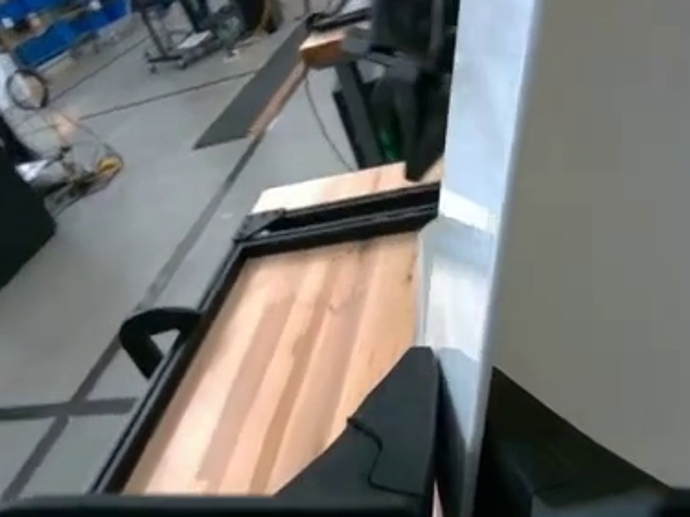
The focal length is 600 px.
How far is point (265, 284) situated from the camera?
0.718 meters

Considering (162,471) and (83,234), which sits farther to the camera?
(83,234)

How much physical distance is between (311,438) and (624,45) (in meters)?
0.425

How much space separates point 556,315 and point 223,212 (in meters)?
2.919

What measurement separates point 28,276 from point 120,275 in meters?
0.673

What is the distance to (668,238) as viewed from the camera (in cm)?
13.7

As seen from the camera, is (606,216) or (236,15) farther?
(236,15)

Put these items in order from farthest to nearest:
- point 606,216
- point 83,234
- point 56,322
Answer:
point 83,234 > point 56,322 > point 606,216

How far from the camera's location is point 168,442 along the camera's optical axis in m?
0.553

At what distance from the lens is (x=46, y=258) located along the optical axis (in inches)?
128.65

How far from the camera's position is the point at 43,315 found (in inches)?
108.10

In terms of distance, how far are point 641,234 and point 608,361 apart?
0.032m

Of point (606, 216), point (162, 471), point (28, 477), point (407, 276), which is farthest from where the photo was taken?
point (28, 477)

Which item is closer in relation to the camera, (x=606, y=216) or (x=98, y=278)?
(x=606, y=216)

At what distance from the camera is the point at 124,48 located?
5938 mm

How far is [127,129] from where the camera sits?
4.662 metres

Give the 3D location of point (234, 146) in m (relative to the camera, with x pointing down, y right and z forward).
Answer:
(-0.676, -0.659, 3.685)

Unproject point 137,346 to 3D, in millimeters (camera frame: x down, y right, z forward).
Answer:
(98, -228, 674)

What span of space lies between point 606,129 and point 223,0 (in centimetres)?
580.5

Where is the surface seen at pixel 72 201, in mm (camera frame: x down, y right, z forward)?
(-353, -1692, 3859)

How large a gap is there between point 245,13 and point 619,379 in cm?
558.5

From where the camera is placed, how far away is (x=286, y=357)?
59.3cm

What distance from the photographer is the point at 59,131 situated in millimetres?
4428
